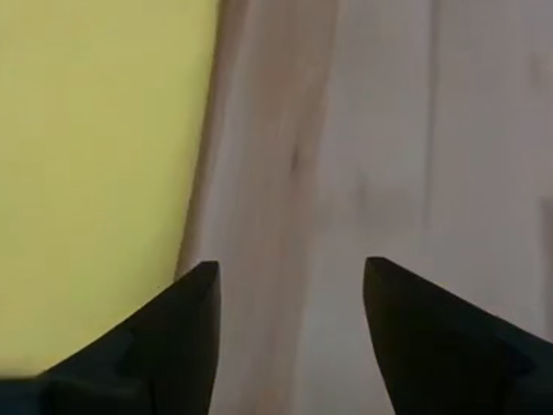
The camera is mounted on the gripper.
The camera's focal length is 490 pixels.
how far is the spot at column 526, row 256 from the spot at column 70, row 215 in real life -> 183 mm.
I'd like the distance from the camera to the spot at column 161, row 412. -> 61 mm.
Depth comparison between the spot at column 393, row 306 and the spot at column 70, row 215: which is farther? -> The spot at column 70, row 215.
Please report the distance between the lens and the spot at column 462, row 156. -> 210 mm.
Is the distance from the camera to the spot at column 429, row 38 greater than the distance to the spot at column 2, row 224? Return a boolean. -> True
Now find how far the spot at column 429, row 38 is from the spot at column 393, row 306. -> 182 mm.
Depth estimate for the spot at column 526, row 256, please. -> 193 mm.
